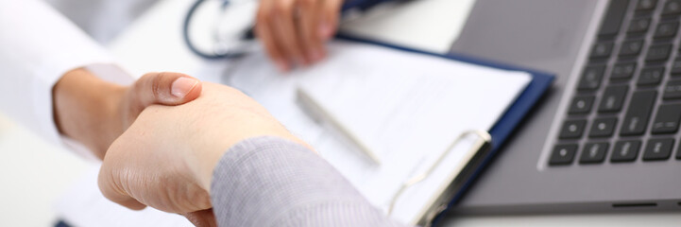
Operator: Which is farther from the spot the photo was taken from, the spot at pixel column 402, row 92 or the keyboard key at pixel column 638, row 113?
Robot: That would be the spot at pixel column 402, row 92.
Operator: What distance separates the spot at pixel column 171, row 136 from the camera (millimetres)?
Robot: Maybe 501 mm.
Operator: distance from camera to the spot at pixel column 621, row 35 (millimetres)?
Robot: Approximately 708 mm.
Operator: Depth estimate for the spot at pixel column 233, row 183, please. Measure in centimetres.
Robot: The spot at pixel column 233, row 183 sits about 45.2 cm away.
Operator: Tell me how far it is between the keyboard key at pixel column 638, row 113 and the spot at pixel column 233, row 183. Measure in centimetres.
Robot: I get 29.2 cm.
